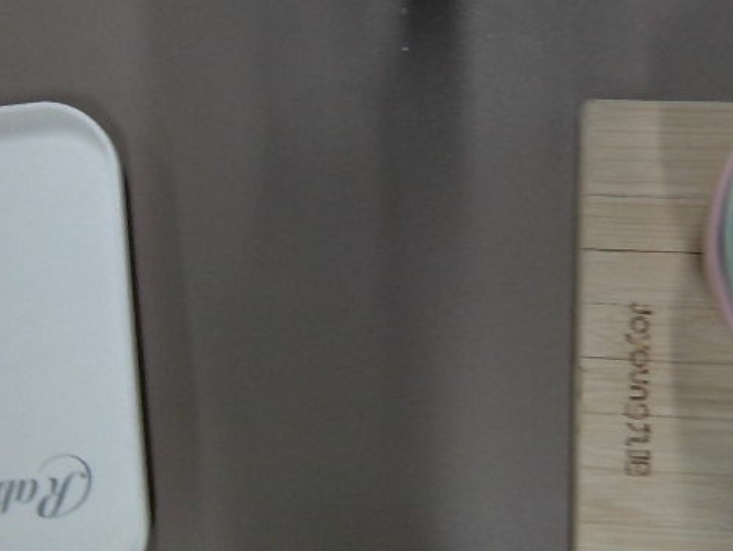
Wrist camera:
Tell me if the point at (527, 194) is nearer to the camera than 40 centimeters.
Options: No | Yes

Yes

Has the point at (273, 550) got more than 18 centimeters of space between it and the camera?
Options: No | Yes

Yes

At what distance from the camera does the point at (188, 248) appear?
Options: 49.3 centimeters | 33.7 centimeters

33.7 centimeters

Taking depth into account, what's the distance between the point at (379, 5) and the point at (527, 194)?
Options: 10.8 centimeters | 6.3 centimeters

10.8 centimeters

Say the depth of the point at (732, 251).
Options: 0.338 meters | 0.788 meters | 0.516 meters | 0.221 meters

0.221 meters

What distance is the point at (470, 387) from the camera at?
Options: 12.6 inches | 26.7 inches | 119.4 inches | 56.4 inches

12.6 inches

